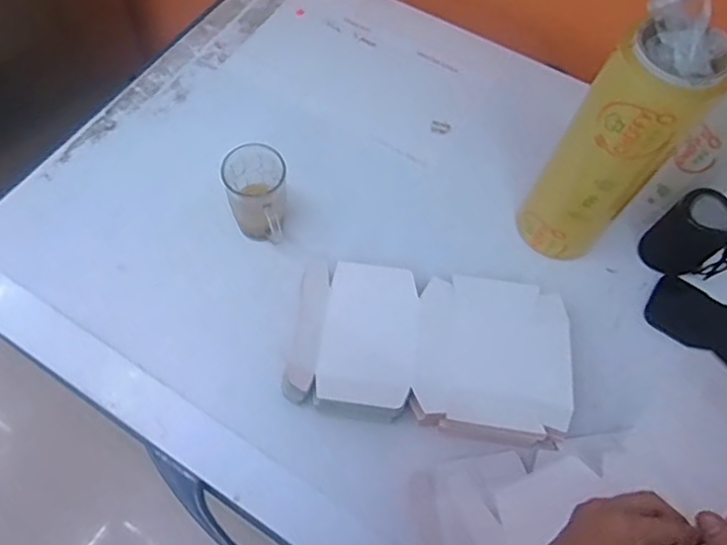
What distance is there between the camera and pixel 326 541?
2.069 feet

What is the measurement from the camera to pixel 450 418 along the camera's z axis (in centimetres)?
65.0

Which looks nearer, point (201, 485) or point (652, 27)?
point (652, 27)

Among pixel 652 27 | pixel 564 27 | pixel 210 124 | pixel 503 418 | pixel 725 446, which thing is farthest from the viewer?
pixel 564 27

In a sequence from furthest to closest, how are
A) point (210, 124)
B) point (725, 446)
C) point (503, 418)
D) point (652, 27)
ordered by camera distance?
point (210, 124), point (725, 446), point (503, 418), point (652, 27)

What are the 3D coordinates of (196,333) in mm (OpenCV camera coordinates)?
(-211, 76, 718)

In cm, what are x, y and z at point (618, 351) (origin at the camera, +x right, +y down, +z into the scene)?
(31.5, 9.8, 74.3)

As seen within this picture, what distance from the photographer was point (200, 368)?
2.272 ft

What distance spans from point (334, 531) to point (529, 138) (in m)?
0.598

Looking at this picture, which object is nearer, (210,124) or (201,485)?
(201,485)

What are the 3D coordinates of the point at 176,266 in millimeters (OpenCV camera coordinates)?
(-252, -9, 762)

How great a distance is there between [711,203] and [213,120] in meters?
0.687

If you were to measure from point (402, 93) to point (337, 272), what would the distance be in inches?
14.44

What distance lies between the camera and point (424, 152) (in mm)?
871

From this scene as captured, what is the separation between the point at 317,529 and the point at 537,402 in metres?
0.279

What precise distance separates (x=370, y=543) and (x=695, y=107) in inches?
21.19

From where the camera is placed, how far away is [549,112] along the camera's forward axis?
0.884 m

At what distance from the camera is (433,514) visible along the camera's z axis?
63.5 centimetres

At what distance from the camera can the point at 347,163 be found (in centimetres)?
86.8

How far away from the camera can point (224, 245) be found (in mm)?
781

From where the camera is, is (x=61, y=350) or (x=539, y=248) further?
(x=539, y=248)

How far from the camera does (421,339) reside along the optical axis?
2.237 ft

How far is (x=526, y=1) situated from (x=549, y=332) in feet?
1.910
